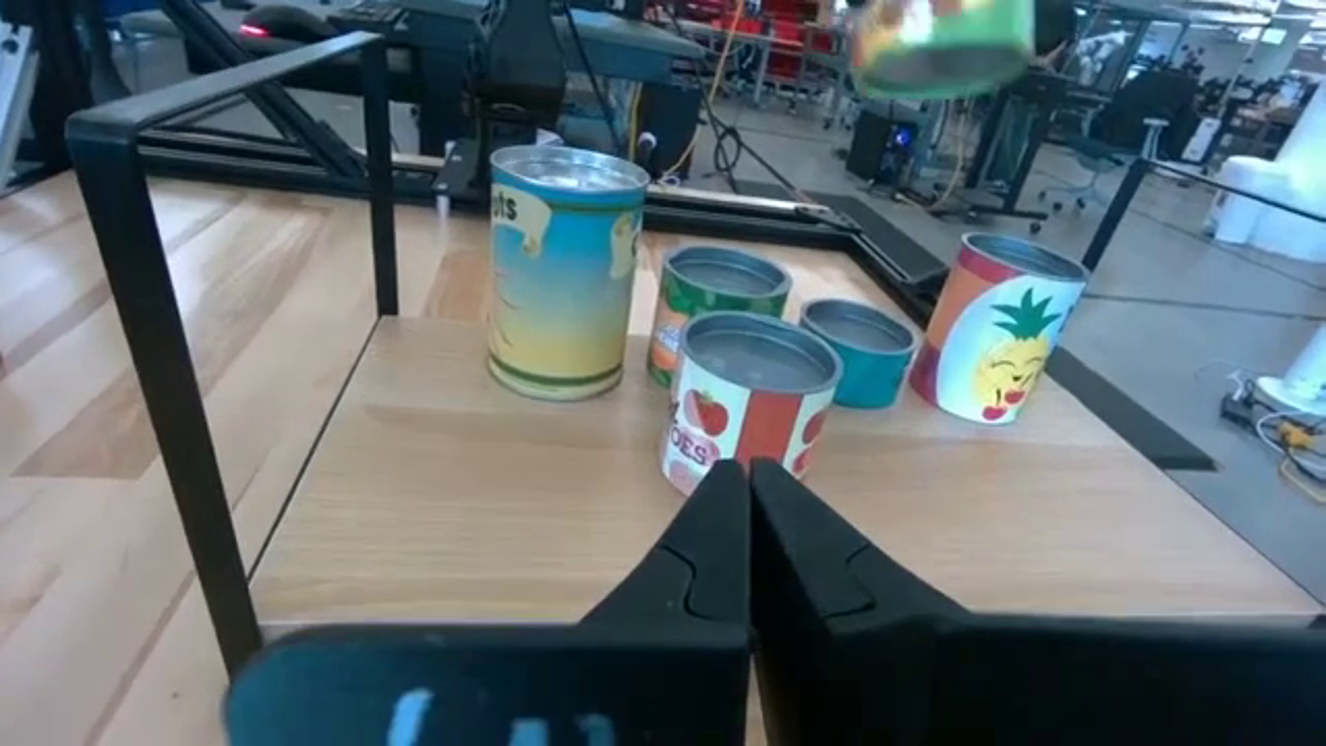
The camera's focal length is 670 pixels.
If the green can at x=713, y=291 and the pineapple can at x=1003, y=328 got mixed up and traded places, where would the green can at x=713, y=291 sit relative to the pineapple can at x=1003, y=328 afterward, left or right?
Right.
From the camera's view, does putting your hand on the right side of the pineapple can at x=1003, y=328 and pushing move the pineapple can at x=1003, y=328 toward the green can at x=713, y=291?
Yes.
